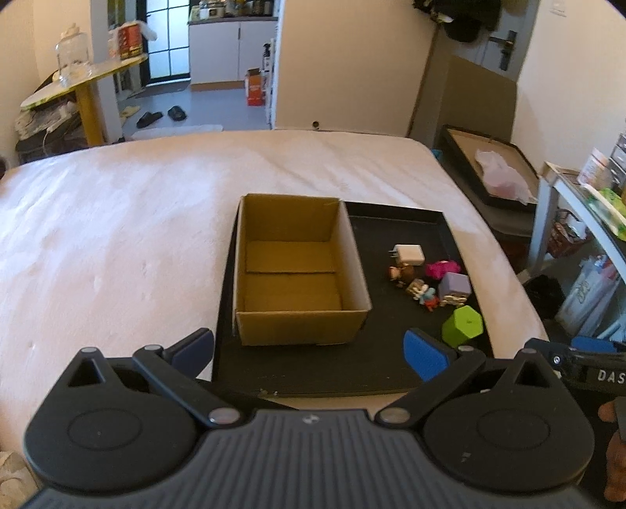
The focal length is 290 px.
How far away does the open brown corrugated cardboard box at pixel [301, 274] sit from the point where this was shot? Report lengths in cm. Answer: 46.1
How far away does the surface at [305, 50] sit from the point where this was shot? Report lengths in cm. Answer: 137.4
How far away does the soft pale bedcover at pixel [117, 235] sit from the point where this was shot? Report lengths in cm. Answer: 48.9
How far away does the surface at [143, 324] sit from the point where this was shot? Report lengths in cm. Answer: 37.7
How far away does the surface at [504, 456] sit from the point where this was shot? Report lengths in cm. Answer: 3.9
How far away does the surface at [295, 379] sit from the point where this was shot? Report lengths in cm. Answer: 35.9
